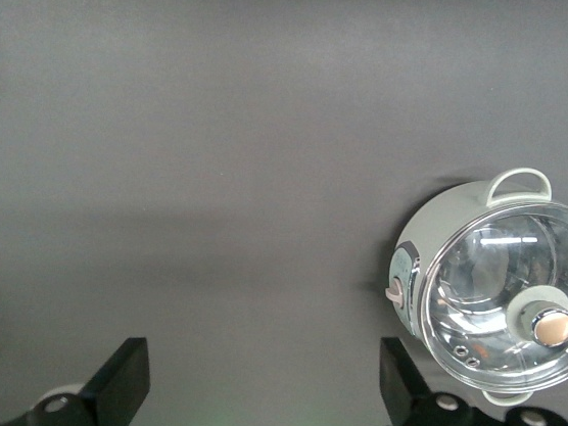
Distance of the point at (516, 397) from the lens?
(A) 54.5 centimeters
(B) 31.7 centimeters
(A) 54.5 centimeters
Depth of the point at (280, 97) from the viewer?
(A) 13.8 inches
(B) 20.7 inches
(B) 20.7 inches
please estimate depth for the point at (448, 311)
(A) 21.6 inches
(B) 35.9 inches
(A) 21.6 inches
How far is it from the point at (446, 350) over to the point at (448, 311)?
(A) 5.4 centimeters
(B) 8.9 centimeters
(B) 8.9 centimeters
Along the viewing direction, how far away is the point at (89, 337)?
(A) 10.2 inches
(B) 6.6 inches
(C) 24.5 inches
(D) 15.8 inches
(C) 24.5 inches
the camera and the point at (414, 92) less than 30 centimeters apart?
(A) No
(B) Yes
(A) No
